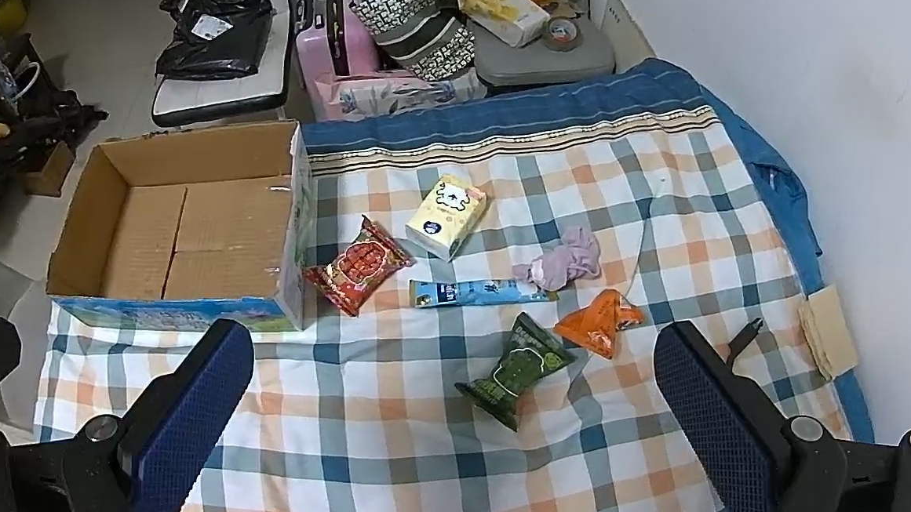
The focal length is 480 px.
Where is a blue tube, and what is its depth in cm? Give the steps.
Position in the image: (478, 293)
Edges: (410, 294), (550, 293)
Apparent size = √((550 − 410)² + (294 − 293)²) = 140 px
True size ≈ 17.1 cm
Distance from the camera = focal length × true size ÷ apparent size = 480 × 17.1 ÷ 140 = 58.6 cm
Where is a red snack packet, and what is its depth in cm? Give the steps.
Position in the image: (358, 277)
Edges: (326, 298), (391, 236)
Apparent size = √((391 − 326)² + (298 − 236)²) = 90 px
True size ≈ 11.3 cm
Distance from the camera = focal length × true size ÷ apparent size = 480 × 11.3 ÷ 90 = 60.3 cm
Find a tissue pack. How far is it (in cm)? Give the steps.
Position in the image: (449, 216)
Edges: (421, 250), (470, 184)
Apparent size = √((470 − 421)² + (250 − 184)²) = 82 px
True size ≈ 10.7 cm
Distance from the camera = focal length × true size ÷ apparent size = 480 × 10.7 ÷ 82 = 62.6 cm
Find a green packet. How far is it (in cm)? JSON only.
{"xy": [514, 372], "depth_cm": 49.6}
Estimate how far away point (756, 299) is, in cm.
57.5
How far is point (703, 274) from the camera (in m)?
0.598
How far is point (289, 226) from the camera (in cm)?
52.2
